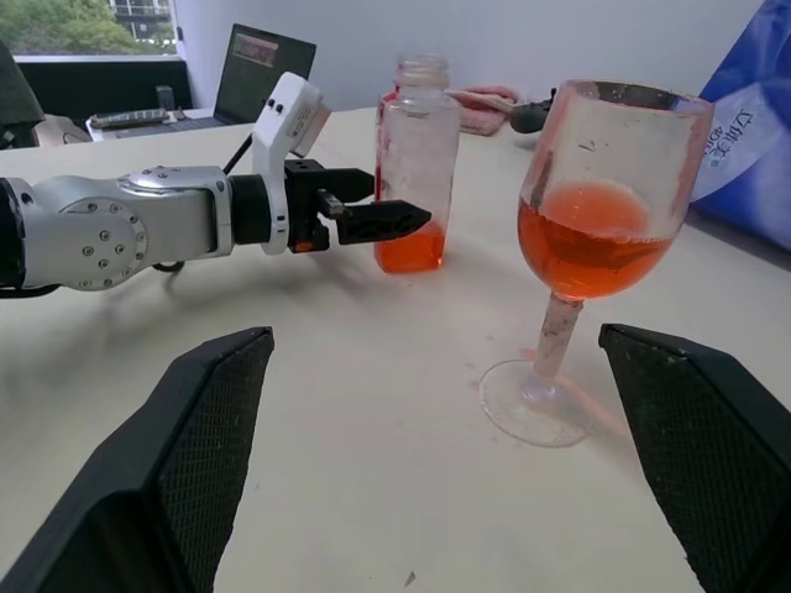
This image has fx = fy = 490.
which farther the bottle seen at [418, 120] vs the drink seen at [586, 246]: bottle
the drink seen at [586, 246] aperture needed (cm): 5.4
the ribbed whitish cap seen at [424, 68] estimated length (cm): 3.3
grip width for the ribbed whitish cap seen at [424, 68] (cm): 2.1
